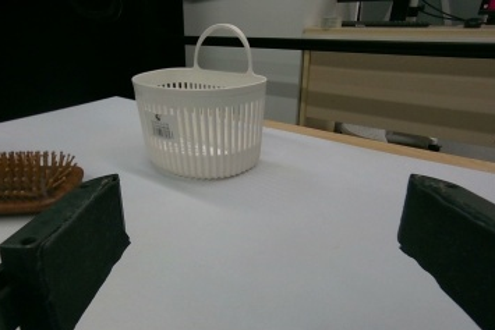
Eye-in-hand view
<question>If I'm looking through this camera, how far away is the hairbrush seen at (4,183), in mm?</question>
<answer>270</answer>
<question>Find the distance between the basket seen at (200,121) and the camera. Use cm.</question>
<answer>30.0</answer>
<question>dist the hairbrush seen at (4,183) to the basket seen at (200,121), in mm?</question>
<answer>185</answer>
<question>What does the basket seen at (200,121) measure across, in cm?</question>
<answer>13.9</answer>
